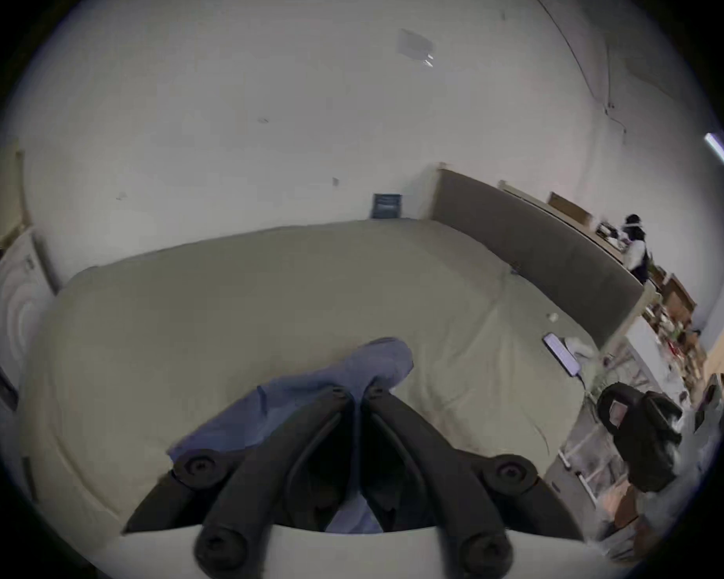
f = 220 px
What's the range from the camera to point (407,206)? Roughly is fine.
From where the picture was taken, point (407,206) is about 128cm away.

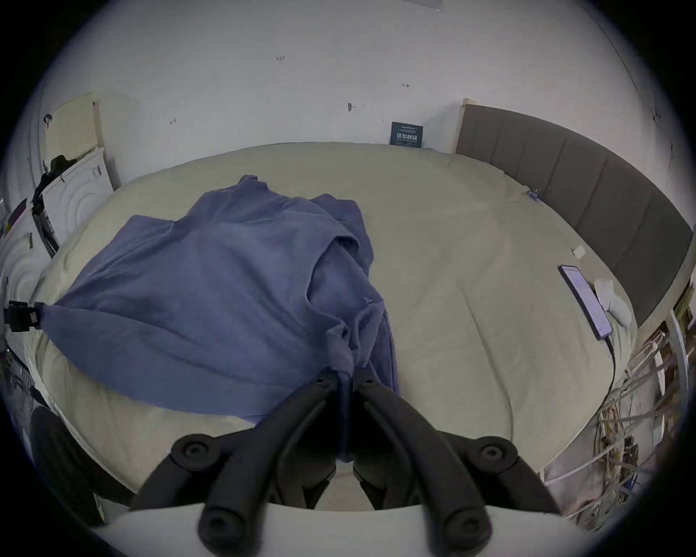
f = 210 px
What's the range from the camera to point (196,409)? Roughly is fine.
From where the picture was taken, point (196,409) is about 11cm away.

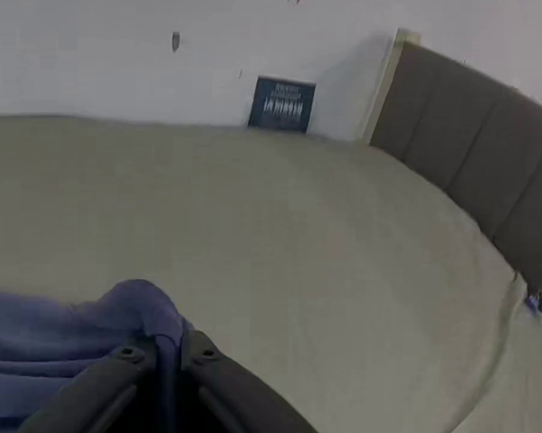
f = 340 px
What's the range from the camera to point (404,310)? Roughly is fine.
From where the picture was taken, point (404,310) is about 43cm away.

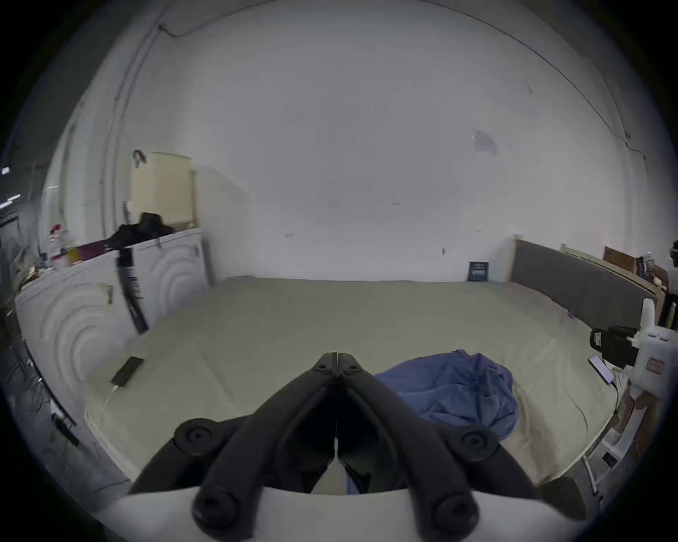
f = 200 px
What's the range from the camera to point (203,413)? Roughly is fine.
From where the picture was taken, point (203,413) is about 31cm away.

